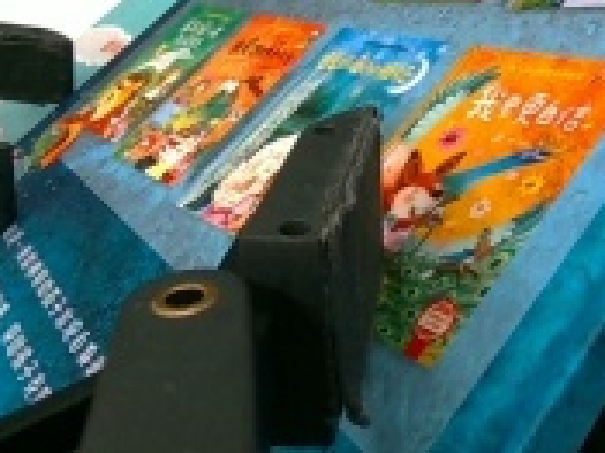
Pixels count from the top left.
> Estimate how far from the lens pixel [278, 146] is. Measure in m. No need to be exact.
Approximately 0.17 m
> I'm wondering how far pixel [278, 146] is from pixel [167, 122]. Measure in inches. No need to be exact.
Approximately 2 in
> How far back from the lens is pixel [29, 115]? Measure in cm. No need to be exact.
Approximately 33 cm
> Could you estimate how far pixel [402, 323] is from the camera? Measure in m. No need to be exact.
Approximately 0.09 m
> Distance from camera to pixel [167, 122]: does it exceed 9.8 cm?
Yes
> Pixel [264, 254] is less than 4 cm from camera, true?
No
